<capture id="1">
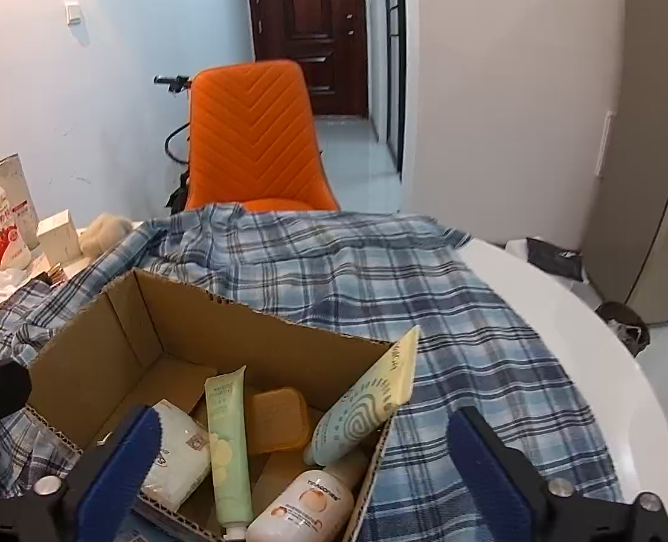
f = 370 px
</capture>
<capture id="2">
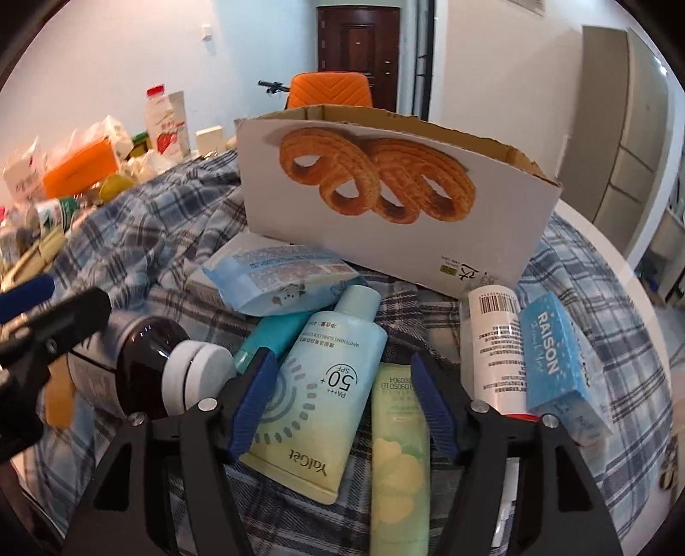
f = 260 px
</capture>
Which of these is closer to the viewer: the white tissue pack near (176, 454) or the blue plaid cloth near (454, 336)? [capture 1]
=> The white tissue pack.
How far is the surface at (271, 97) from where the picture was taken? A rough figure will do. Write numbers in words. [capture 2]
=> One hundred seventy-five centimetres.
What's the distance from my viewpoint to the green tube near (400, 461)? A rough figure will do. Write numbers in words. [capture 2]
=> Nine centimetres.
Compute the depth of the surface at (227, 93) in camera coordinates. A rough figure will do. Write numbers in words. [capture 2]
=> One hundred seventeen centimetres.
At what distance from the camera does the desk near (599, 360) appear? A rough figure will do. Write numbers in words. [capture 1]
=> Thirty centimetres.
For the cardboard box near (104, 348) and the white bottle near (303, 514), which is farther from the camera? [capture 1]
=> The cardboard box.
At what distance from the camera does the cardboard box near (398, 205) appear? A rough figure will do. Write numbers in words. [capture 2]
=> Fourteen centimetres.
